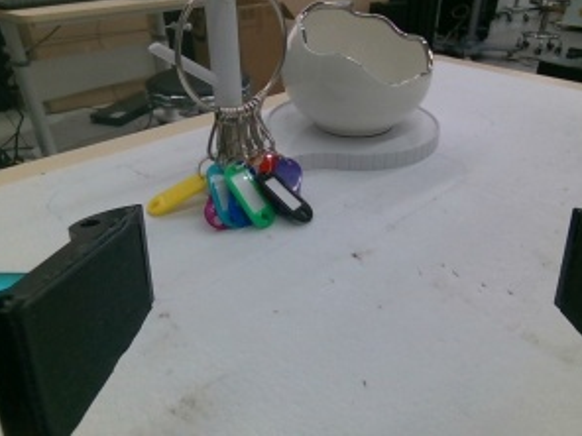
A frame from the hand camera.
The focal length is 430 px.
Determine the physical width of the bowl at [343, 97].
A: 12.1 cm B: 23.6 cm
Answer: A
